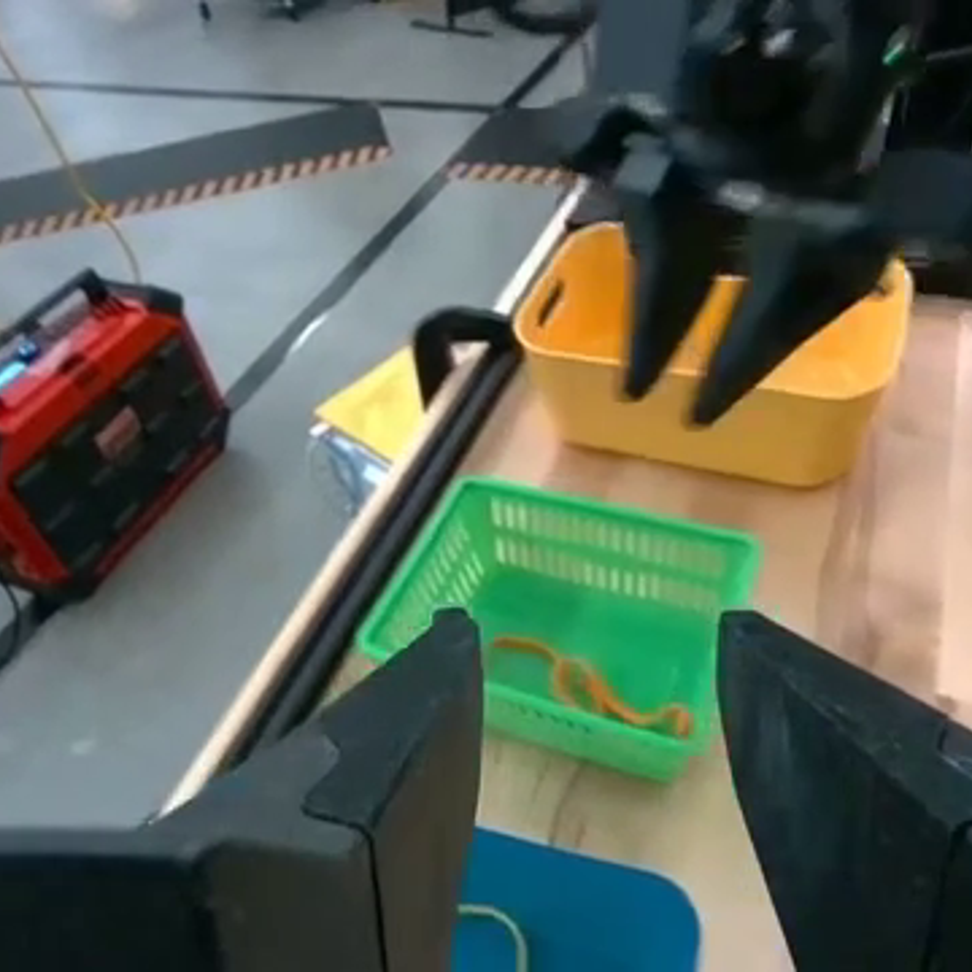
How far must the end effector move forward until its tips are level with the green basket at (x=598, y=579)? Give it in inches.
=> 11.9 in
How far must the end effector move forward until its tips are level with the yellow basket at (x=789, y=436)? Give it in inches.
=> 13.2 in
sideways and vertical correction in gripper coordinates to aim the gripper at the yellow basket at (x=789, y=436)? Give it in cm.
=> 12.5 cm right, then 7.0 cm down
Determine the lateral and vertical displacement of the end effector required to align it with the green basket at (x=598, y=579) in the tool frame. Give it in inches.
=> 1.0 in right, then 5.3 in down
